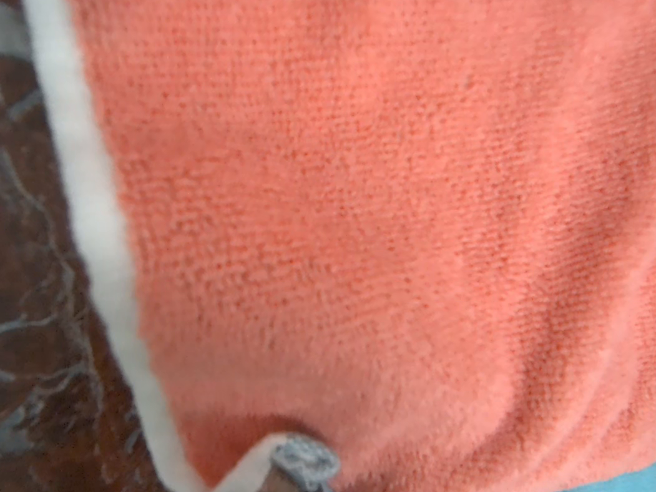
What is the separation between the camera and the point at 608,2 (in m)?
0.09

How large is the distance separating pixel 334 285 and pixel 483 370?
40mm

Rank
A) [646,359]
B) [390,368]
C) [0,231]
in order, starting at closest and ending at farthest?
[0,231], [390,368], [646,359]

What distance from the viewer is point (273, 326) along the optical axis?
0.256 ft

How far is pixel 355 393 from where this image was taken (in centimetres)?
8.6

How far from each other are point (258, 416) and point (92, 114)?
0.197ft

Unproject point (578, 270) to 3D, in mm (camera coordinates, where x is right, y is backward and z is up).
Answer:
(56, -100, -5)

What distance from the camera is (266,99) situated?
0.07 meters

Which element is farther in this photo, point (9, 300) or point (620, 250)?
point (620, 250)

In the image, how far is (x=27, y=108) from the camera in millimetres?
64

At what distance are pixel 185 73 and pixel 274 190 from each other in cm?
2.4

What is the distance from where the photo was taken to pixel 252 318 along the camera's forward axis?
77mm

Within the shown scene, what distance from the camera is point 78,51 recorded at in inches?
2.51

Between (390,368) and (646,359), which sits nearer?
(390,368)

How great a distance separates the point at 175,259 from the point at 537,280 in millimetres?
78

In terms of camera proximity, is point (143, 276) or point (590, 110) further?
point (590, 110)

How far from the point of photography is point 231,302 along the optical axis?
75 mm

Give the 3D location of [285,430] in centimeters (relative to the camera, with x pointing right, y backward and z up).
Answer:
(-0.9, -8.5, -3.5)

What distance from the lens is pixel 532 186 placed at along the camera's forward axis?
0.09 metres

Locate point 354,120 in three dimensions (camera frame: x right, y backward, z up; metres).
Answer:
(0.005, -0.080, 0.022)

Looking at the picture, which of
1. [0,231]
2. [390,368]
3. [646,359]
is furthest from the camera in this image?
[646,359]

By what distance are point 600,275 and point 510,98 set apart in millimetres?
44
